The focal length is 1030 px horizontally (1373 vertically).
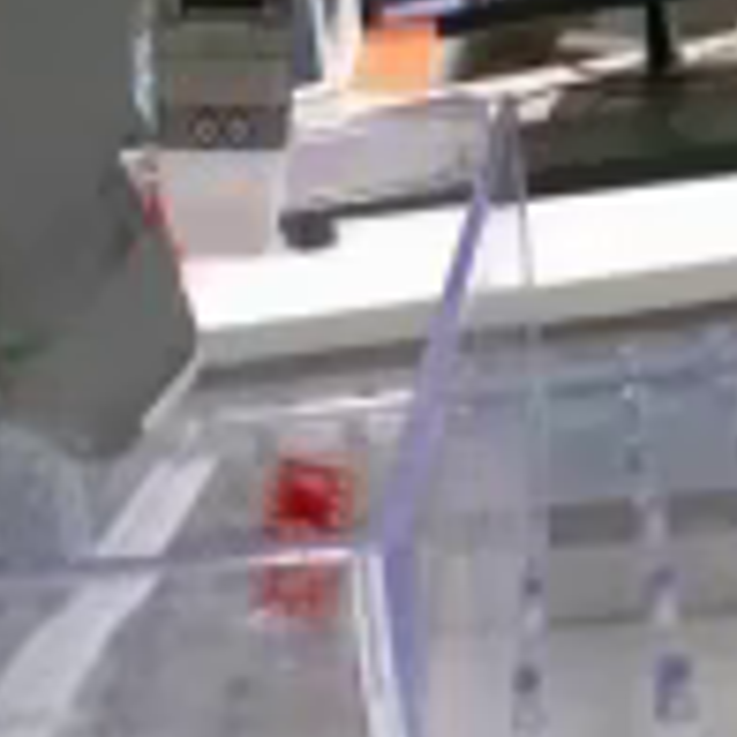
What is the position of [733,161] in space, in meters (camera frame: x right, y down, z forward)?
(0.250, -0.107, 0.695)

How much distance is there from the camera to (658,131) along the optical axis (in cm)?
76.2

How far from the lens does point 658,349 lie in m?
0.284

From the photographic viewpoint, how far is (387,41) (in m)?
0.955

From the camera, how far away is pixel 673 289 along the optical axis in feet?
1.857

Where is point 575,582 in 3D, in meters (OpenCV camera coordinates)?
(0.039, 0.030, 0.200)

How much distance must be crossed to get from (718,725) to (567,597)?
3.9 cm

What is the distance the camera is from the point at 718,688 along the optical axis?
0.168 meters

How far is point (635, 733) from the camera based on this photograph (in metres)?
0.163

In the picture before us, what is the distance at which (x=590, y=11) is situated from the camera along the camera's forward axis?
90.3 centimetres

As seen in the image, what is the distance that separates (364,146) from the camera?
0.271 metres

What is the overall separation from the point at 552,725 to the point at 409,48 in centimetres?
81.6
